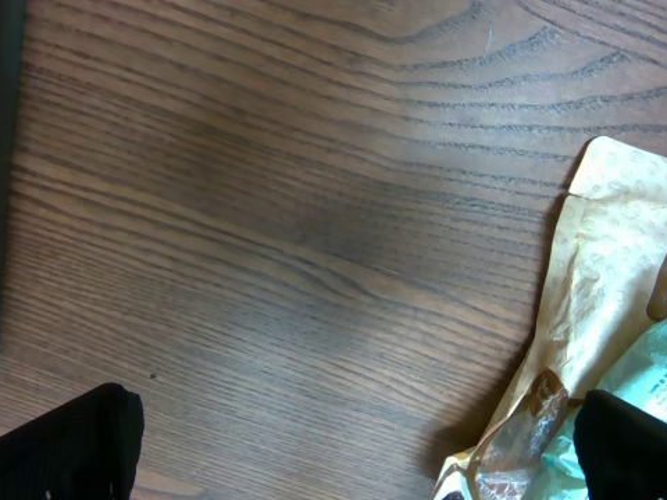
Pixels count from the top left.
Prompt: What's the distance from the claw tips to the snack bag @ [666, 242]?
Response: roughly 17 centimeters

